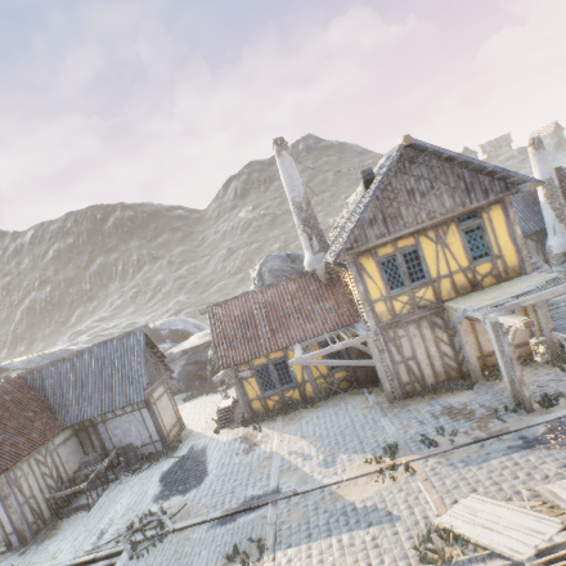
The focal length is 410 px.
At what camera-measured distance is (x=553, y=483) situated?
8655mm

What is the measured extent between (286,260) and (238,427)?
45.1 feet

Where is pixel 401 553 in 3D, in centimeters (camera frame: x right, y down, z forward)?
(243, 559, 820)

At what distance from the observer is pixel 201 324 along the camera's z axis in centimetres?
4919

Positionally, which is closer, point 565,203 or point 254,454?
point 254,454

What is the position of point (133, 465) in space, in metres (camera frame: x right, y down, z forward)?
(-7.22, 8.77, 18.39)

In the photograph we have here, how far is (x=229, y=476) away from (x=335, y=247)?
381 inches

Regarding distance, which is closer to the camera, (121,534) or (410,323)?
(121,534)

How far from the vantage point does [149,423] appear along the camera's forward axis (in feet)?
61.8

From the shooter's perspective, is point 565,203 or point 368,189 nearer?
point 368,189

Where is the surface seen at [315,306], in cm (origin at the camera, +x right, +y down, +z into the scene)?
(146, 121, 1959)

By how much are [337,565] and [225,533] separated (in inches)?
150

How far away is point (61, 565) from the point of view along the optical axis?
11622mm

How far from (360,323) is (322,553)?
33.8 ft

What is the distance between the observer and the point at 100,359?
1973 centimetres

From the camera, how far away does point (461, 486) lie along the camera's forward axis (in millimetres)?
9774

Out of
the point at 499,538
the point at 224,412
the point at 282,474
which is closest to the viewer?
the point at 499,538

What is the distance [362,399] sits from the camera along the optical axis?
17.3 meters

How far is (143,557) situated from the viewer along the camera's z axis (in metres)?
10.8

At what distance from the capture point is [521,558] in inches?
276

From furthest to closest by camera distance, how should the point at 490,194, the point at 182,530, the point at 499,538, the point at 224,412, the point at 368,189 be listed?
the point at 224,412 → the point at 368,189 → the point at 490,194 → the point at 182,530 → the point at 499,538

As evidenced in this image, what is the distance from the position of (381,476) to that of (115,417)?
13366 millimetres

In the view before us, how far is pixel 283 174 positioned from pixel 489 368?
12278 millimetres
